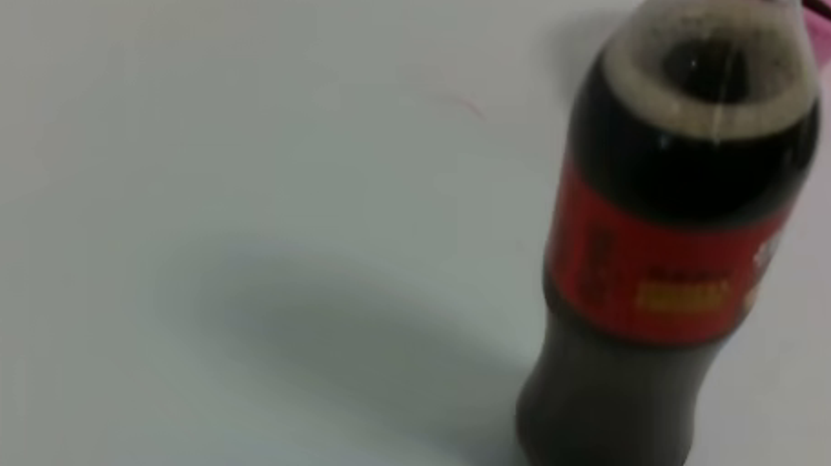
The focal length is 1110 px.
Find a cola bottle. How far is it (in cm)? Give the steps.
Pixel: (695, 113)
Edge pixels: (562, 174), (788, 217)
Span in the image = sqrt((788 - 562)^2 + (217 - 174)^2) = 230 px
Actual span ≈ 5.7 cm
Depth = focal length * actual span / span in the image = 1110 * 5.7 / 230 = 27.5 cm
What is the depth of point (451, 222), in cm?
48.7
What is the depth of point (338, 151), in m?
0.519
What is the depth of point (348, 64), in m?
0.563
